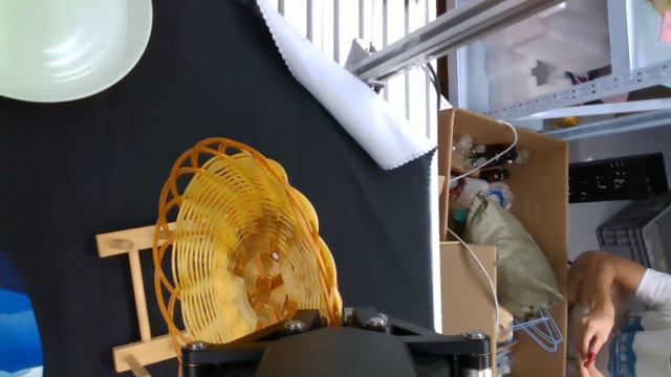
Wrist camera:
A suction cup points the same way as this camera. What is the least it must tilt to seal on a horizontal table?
~32 deg
